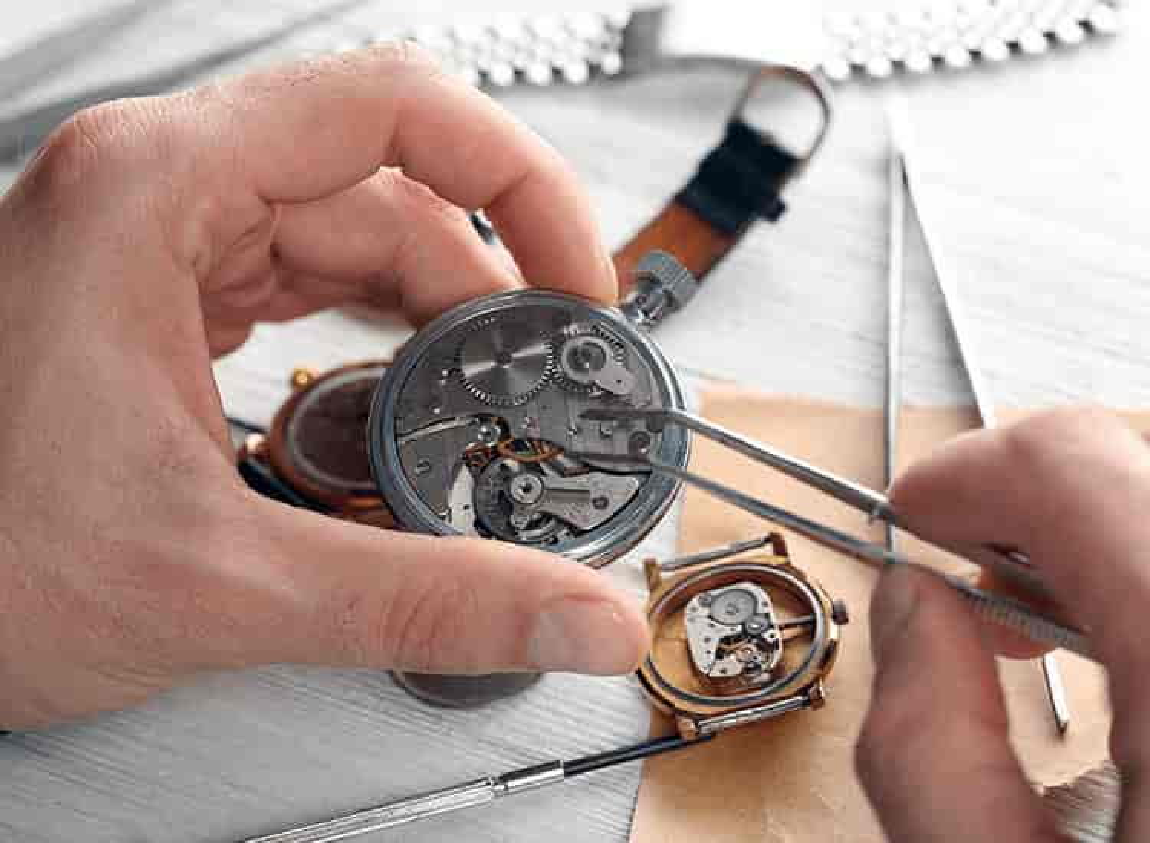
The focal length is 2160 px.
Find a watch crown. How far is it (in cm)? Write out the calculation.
Pixel: (660, 288)
Opposite edges: (635, 322), (678, 262)
Size in the image = sqrt((678 - 635)^2 + (322 - 262)^2) = 74 px
Actual size ≈ 1.3 cm
Distance = focal length * actual size / size in the image = 2160 * 1.3 / 74 = 37.9 cm
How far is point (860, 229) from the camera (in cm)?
41.1
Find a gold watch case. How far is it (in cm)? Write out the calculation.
Pixel: (788, 621)
Opposite edges: (638, 676), (845, 606)
Size in the image = sqrt((845 - 638)^2 + (676 - 606)^2) = 219 px
Actual size ≈ 3.5 cm
Distance = focal length * actual size / size in the image = 2160 * 3.5 / 219 = 34.5 cm
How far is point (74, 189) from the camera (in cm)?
32.4
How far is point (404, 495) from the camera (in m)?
0.33
